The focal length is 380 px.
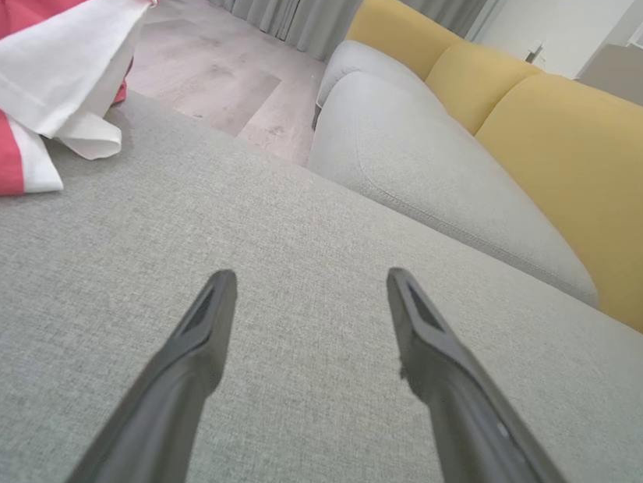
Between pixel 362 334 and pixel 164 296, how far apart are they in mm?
120

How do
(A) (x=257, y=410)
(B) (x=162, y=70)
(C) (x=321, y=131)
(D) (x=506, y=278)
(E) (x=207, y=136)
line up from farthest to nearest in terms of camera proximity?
(B) (x=162, y=70)
(C) (x=321, y=131)
(D) (x=506, y=278)
(E) (x=207, y=136)
(A) (x=257, y=410)

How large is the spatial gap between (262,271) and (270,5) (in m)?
3.641

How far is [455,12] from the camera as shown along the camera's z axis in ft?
10.678

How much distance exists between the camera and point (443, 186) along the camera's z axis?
2.239ft

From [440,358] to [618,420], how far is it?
32.2cm

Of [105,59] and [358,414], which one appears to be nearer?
[358,414]

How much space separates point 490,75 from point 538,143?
27.31 inches

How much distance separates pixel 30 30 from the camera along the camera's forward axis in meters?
0.209

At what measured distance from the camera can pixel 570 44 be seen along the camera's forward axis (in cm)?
183.4

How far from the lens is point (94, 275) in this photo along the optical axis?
18.6 centimetres

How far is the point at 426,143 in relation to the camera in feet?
2.767

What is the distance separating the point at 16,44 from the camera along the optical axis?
201 millimetres

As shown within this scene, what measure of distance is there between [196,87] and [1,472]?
5.353 ft

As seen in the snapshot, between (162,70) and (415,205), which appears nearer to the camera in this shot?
(415,205)

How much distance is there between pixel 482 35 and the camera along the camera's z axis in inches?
117.79

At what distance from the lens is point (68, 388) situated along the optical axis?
14.4 centimetres

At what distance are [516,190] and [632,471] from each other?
0.803 meters

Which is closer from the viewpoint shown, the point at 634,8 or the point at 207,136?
the point at 207,136

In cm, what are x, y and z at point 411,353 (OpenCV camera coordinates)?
(2.0, 2.5, 8.4)

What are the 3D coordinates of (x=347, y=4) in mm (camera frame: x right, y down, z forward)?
(225, -2007, 3239)

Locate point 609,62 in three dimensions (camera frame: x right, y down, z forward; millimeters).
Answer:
(1159, -718, 1531)

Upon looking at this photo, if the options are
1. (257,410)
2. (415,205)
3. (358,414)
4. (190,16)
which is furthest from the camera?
(190,16)
